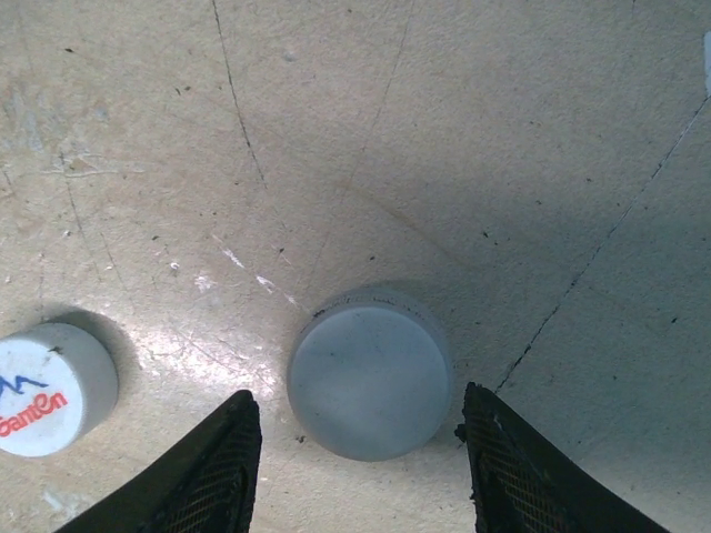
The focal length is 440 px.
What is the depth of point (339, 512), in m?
0.116
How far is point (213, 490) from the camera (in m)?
0.070
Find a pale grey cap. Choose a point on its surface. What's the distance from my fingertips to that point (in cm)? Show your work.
Where the fingertips would meet: pixel (362, 412), depth ≈ 9.6 cm
Pale grey cap: pixel (370, 381), depth ≈ 10.0 cm
Ahead = object depth - fingertip depth = 10.0 - 9.6 = 0.4 cm
Right of the fingertips ≈ 0.2 cm
Down from the fingertips ≈ -0.6 cm
Total distance = √(ahead² + right² + down²) = √(0.4² + 0.2² + (-0.6)²) = 0.7 cm
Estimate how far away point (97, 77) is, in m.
0.107
